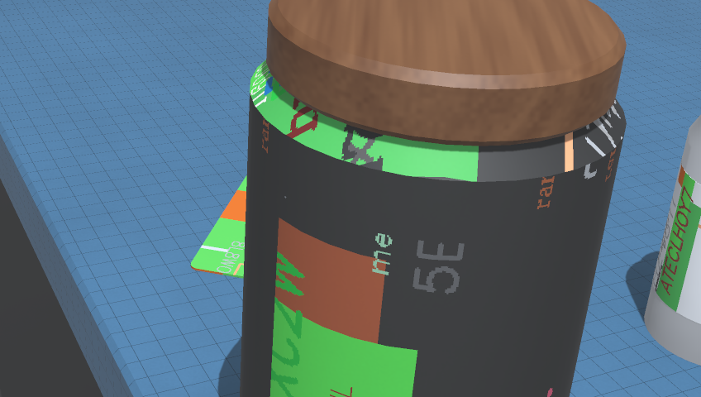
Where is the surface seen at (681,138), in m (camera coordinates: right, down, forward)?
(0.155, -0.028, 0.520)

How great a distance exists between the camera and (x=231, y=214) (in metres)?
0.424

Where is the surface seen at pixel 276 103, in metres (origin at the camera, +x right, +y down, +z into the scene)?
(-0.016, -0.020, 0.235)

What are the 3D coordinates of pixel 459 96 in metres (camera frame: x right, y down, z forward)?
(0.021, -0.019, 0.211)

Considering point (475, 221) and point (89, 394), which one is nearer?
point (475, 221)

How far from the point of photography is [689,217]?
348 mm

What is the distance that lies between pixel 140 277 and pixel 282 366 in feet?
0.463

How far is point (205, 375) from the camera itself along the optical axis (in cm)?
33.8

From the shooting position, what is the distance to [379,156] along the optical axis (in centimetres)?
21.8

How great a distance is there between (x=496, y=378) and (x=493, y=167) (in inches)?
2.03

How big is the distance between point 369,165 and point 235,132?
0.914 feet

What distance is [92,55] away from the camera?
55.7 cm

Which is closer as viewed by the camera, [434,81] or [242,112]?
[434,81]

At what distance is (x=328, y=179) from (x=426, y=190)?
2.0cm

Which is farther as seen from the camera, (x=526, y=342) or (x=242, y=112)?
(x=242, y=112)

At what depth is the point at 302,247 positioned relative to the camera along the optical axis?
23.5 centimetres

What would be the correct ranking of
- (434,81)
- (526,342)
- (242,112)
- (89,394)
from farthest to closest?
(89,394) → (242,112) → (526,342) → (434,81)

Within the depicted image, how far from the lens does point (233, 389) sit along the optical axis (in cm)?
33.3

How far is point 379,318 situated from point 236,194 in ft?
0.699

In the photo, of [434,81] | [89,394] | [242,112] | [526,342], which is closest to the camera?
[434,81]

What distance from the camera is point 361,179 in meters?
0.220

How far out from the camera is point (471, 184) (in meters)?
0.216

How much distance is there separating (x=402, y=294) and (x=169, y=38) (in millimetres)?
387
